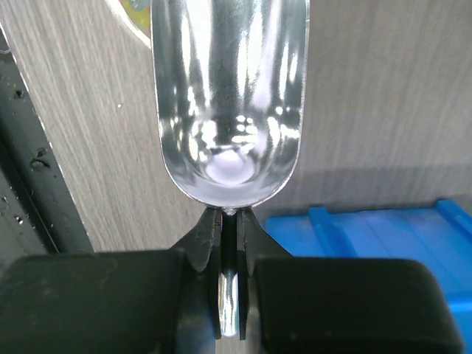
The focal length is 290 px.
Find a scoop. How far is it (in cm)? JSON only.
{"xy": [230, 57], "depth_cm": 11.4}
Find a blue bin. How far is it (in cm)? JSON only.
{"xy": [433, 236], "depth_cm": 25.6}
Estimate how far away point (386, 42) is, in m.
0.200
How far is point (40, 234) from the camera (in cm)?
26.6
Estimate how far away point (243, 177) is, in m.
0.126
